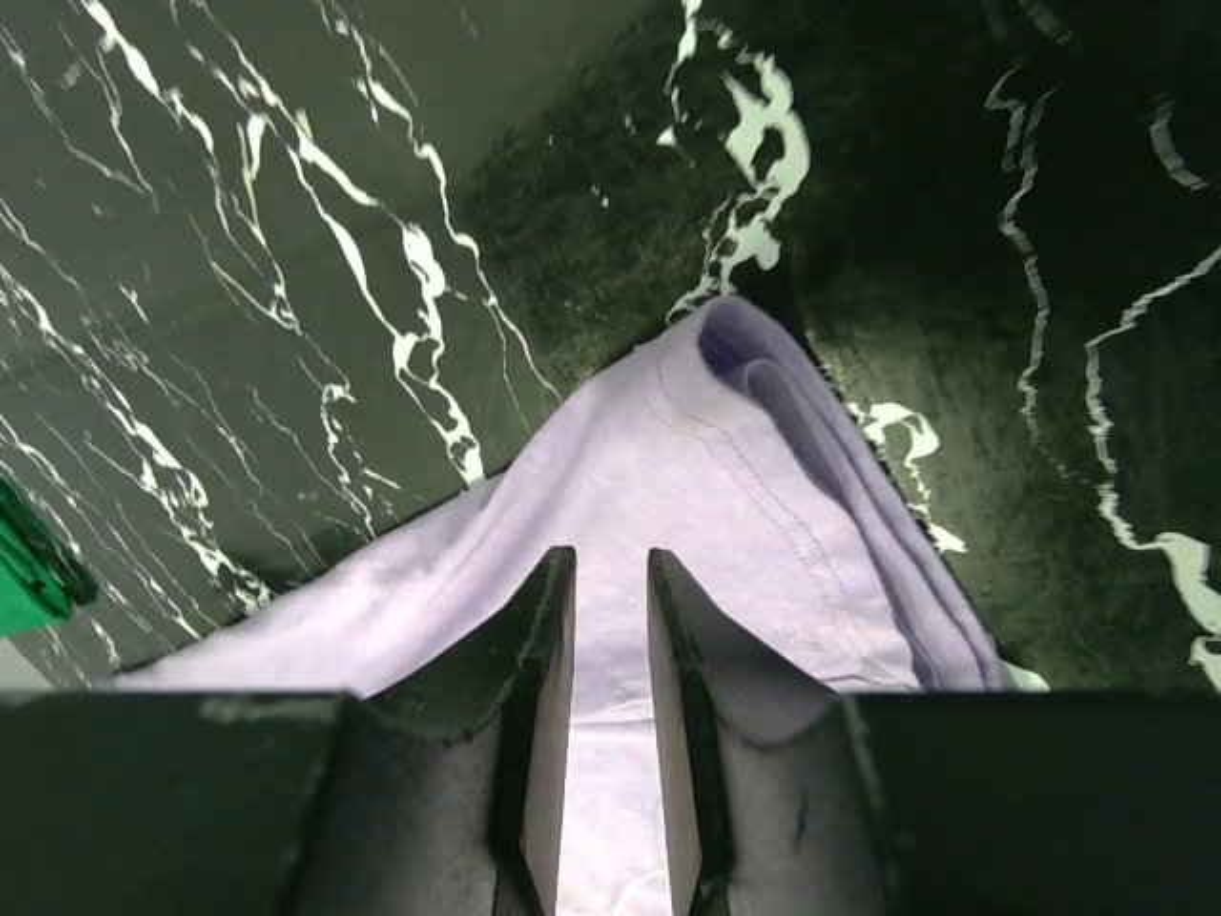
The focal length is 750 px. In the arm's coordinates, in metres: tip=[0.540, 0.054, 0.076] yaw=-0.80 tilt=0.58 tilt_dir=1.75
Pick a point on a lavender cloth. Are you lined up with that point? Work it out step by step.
Lavender cloth: pixel (710, 447)
Going straight down, the gripper lands at: (707, 447)
Offset right in the picture ≈ 0.001 m
Offset up in the picture ≈ 0.001 m
Picture right, in the arm's axes = (cos(yaw), sin(yaw)) = (cos(-0.80), sin(-0.80)) = (0.697, -0.717)
Picture up, in the arm's axes = (-sin(yaw), cos(yaw)) = (0.717, 0.697)
Move = offset right × picture right + offset up × picture up = 0.001 × (0.697, -0.717) + 0.001 × (0.717, 0.697) = (0.001, 0.000) m
Target = tip + move = (0.540, 0.054) + (0.001, 0.000) = (0.541, 0.054) m
Length of the move = √(0.001² + 0.000²) = 0.001 m
Lined up (within 0.02 m)? 0.001 < 0.02, so yes
